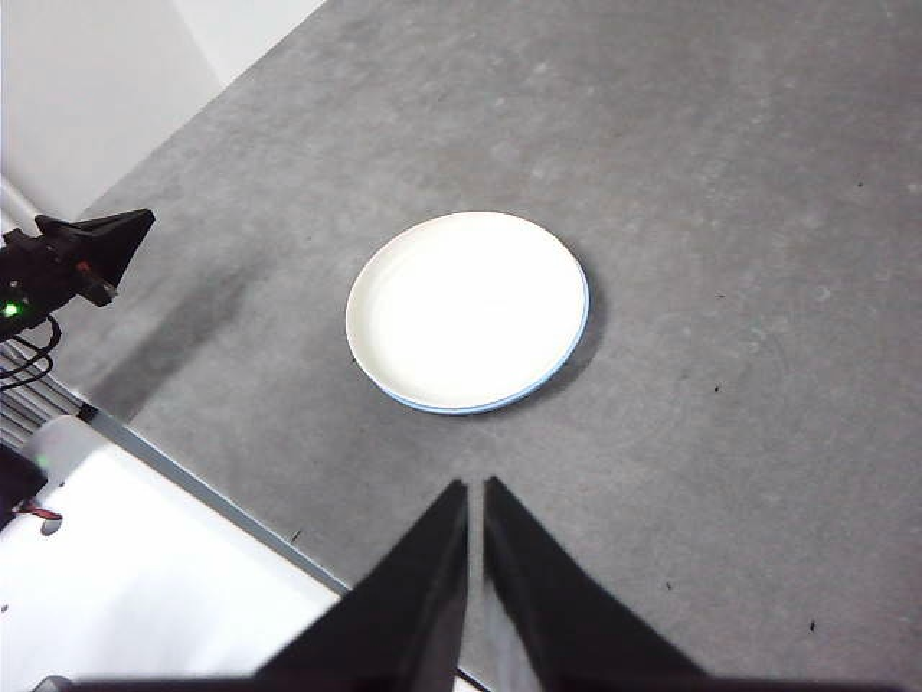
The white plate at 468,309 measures 0.20 meters across.
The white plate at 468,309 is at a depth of 0.56 meters.
